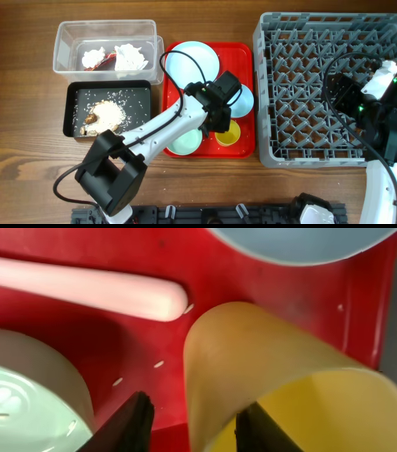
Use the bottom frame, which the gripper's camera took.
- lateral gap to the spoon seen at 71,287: 2 in left
